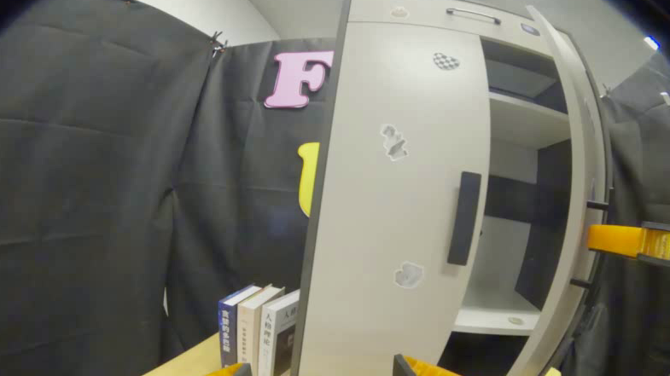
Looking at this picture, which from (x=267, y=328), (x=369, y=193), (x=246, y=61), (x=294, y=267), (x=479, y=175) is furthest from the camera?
(x=246, y=61)

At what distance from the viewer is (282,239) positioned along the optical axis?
979mm

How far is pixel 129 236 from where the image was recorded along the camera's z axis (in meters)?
0.770

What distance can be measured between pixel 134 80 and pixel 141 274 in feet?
2.861

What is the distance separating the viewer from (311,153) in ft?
3.329

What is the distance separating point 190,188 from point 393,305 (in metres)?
0.957

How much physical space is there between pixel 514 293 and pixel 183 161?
4.375 feet

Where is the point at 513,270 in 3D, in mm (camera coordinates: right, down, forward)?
(513, 240, 621)

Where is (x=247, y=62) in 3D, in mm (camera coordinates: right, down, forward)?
(-408, -713, 1157)

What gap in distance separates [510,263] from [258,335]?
70.2cm

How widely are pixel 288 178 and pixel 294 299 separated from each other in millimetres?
546

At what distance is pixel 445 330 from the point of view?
38.1cm

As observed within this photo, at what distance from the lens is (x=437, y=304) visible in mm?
390

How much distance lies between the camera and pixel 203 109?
1.090 m

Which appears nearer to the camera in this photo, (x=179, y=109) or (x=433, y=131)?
(x=433, y=131)

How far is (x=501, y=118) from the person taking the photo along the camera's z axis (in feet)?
1.631

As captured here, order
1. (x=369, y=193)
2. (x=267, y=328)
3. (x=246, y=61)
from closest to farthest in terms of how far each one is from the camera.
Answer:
(x=369, y=193) → (x=267, y=328) → (x=246, y=61)

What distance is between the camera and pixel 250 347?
50.1cm

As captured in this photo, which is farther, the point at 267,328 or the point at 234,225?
the point at 234,225

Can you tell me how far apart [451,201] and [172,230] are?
1053 mm

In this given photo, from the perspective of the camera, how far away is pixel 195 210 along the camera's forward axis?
1.011m

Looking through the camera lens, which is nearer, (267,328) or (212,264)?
(267,328)

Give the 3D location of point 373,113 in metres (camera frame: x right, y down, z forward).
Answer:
(0.064, -0.143, 0.440)
